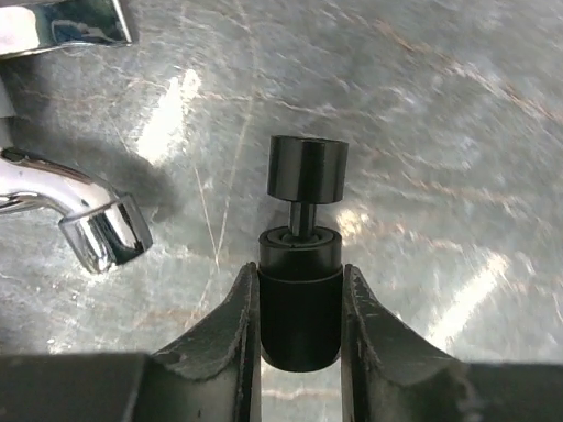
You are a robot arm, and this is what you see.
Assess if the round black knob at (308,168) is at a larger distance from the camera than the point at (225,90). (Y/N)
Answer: N.
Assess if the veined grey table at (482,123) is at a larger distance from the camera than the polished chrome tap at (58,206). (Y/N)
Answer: Y.
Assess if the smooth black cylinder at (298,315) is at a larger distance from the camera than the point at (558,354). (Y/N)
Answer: N.
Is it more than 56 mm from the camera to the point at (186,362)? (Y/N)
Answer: Y.
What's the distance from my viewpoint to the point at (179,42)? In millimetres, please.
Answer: 140
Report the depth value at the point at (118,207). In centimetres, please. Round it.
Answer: 13
